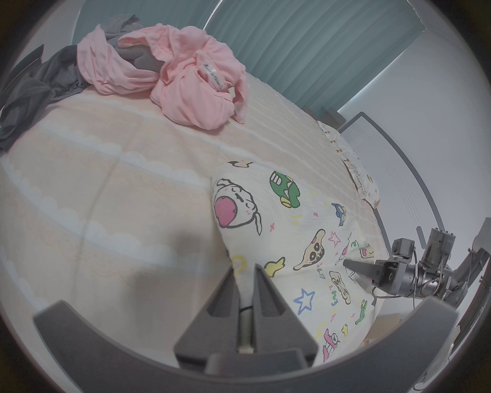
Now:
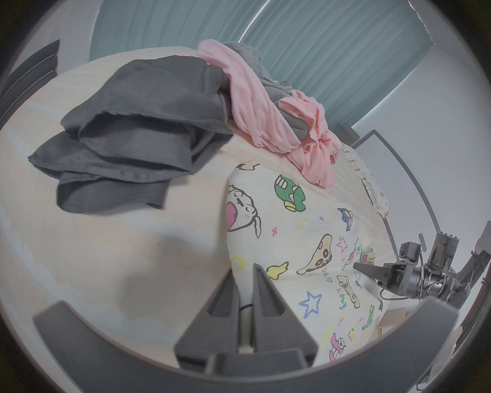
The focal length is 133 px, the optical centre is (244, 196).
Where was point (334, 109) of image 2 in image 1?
[316, 91]
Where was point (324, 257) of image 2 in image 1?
moved
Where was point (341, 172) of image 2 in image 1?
[301, 140]
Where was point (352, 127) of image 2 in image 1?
[338, 111]
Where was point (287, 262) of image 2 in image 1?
moved
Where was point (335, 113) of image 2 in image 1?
[317, 97]
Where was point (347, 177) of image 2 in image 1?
[312, 148]
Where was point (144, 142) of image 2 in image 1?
out of view
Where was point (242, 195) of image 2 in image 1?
moved
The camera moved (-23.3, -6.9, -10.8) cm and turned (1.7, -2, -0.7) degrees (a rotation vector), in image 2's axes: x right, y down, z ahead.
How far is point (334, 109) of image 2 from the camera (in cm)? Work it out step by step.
Same point in image 1: (316, 91)
Lens distortion: too large to triangulate
Estimated depth ≈ 123.2 cm
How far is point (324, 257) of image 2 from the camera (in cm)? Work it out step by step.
Same point in image 1: it moved, so can't triangulate
Estimated depth ≈ 12.3 cm
